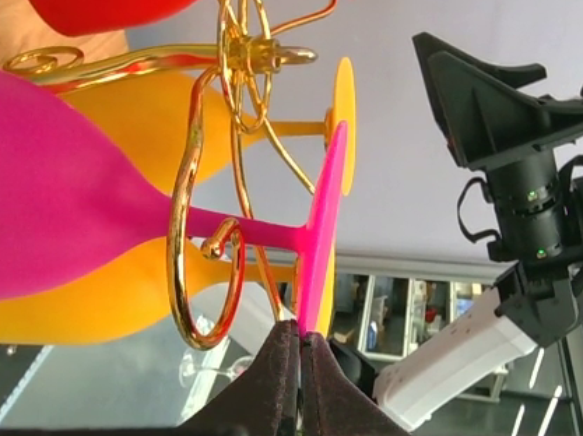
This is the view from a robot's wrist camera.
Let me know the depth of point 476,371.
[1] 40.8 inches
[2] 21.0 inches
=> [2]
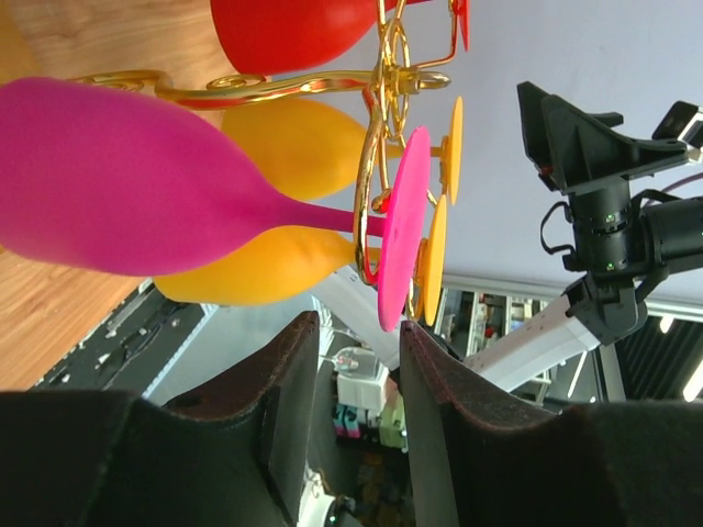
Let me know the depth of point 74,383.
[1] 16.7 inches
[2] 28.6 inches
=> [1]
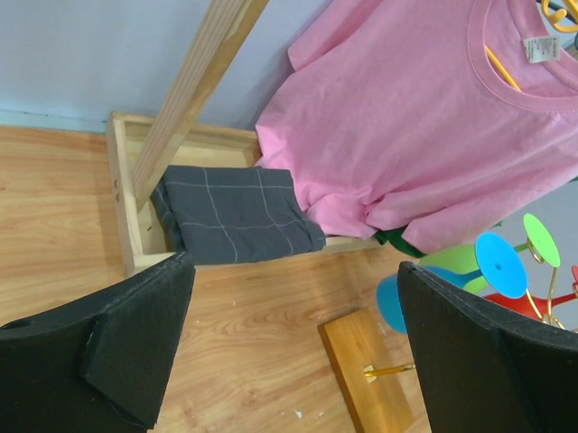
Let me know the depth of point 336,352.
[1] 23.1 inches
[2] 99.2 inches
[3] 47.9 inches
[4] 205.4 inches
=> [1]
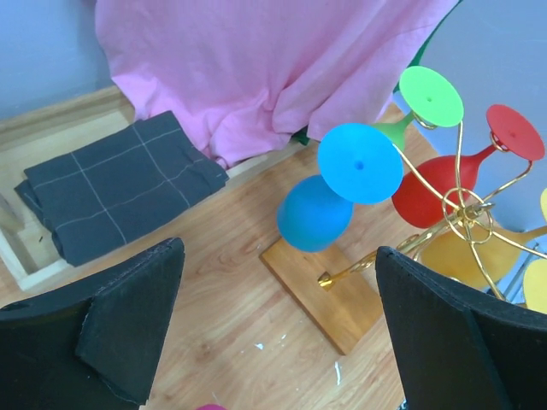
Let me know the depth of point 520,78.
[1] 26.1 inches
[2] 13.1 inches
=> [1]
